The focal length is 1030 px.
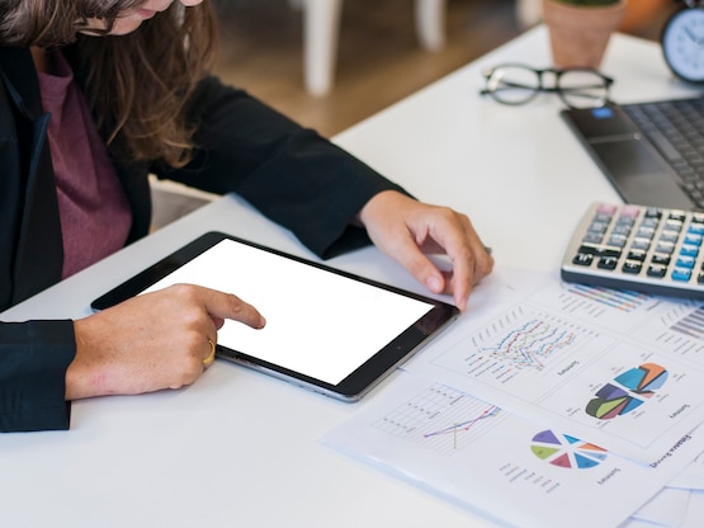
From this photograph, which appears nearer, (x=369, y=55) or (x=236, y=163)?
(x=236, y=163)

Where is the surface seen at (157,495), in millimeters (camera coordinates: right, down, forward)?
(-139, 165, 732)

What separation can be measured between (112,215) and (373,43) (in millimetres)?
2361

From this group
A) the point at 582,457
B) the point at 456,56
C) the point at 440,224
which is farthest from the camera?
the point at 456,56

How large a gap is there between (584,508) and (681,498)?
0.24ft

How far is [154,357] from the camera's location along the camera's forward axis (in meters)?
0.82

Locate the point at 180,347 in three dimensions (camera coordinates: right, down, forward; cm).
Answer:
(-14, 7, 83)

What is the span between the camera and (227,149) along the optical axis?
1227 millimetres

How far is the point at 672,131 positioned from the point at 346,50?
222 centimetres

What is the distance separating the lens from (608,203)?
3.65 ft

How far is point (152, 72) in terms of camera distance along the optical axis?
119cm

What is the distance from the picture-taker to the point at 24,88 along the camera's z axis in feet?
3.28

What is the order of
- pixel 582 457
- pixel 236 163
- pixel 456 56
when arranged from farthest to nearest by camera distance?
pixel 456 56, pixel 236 163, pixel 582 457

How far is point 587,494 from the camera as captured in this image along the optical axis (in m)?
0.72

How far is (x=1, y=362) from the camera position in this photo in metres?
0.79

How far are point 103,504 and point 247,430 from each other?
13 cm

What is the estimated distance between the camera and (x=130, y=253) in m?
1.04

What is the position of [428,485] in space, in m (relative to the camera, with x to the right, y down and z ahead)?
(0.05, 0.16, 0.74)

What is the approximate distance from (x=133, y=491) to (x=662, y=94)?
1.00 metres

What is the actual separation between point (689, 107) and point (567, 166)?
24cm

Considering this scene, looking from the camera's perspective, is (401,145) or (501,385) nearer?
(501,385)

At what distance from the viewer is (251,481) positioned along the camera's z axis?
743mm

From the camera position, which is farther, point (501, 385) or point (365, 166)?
point (365, 166)
